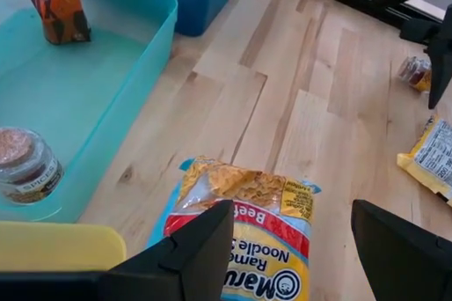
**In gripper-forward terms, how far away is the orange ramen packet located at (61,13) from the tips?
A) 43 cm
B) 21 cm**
B) 21 cm

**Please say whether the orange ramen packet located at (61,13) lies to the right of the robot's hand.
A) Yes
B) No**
B) No

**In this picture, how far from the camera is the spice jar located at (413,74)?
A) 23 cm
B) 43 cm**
B) 43 cm

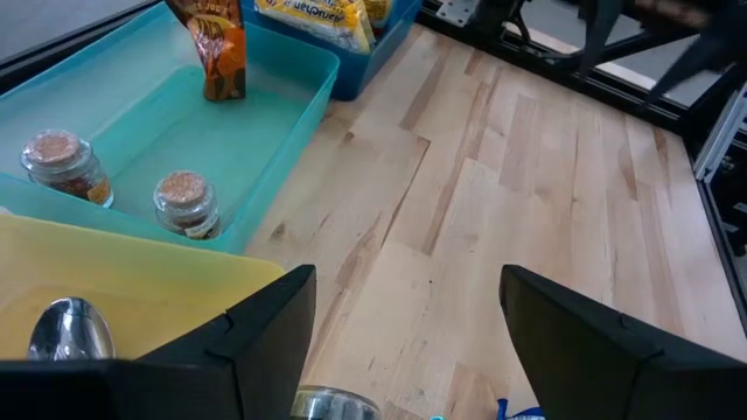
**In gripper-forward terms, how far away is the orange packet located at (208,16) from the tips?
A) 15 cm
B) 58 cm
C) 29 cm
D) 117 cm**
C) 29 cm

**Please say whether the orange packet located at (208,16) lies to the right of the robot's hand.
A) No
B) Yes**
A) No

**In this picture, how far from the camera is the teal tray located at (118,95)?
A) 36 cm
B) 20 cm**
A) 36 cm

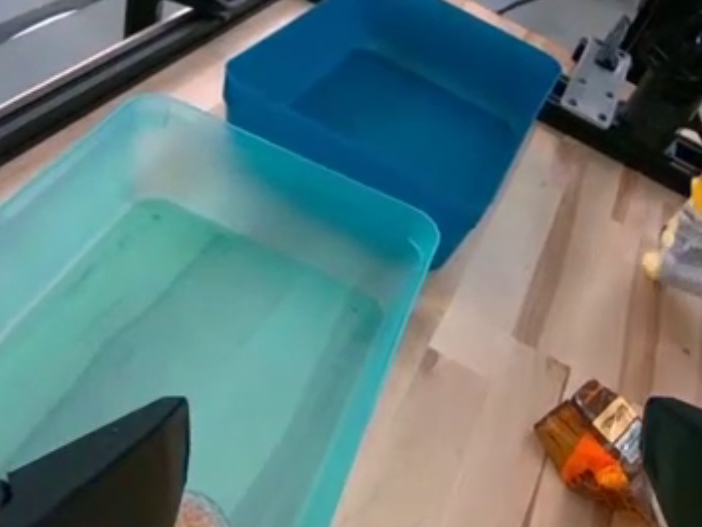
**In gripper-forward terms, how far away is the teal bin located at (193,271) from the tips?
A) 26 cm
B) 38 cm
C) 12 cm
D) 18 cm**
A) 26 cm

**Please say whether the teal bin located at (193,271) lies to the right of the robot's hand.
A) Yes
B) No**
B) No

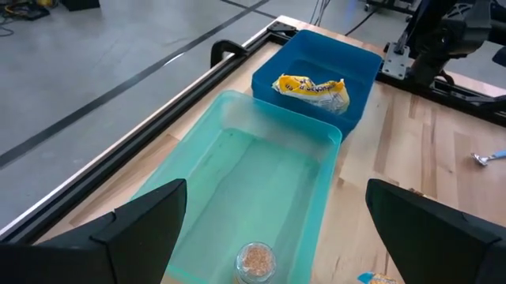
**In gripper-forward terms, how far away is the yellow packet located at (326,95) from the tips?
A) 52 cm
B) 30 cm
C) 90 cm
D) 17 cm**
B) 30 cm

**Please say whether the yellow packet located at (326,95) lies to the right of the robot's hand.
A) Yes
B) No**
A) Yes

